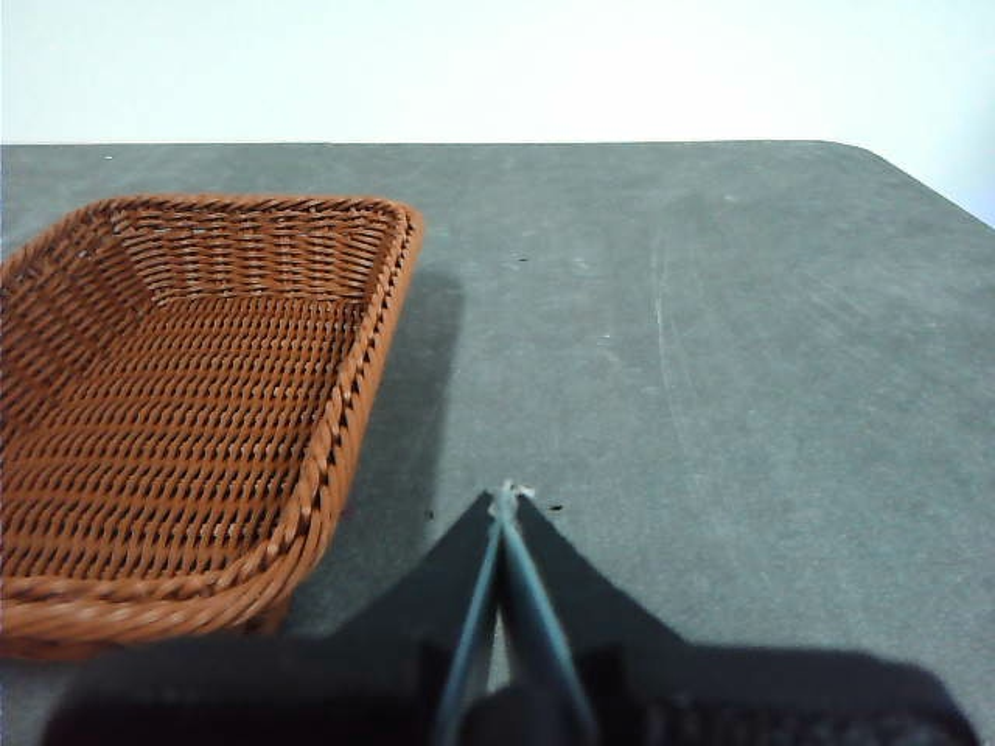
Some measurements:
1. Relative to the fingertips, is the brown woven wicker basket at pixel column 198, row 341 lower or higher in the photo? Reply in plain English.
In the photo, the brown woven wicker basket at pixel column 198, row 341 appears higher than the fingertips.
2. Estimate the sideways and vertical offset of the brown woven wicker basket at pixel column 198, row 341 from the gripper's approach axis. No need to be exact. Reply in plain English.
The in-plane displacement from the gripper axis to the brown woven wicker basket at pixel column 198, row 341 amounts to 17 cm to the left and 5 cm down.
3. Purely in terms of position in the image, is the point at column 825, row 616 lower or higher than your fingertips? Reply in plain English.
The point at column 825, row 616 is lower in the image.
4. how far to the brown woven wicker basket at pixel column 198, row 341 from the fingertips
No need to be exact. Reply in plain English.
The brown woven wicker basket at pixel column 198, row 341 sits 31 cm from the gripper's fingertips.
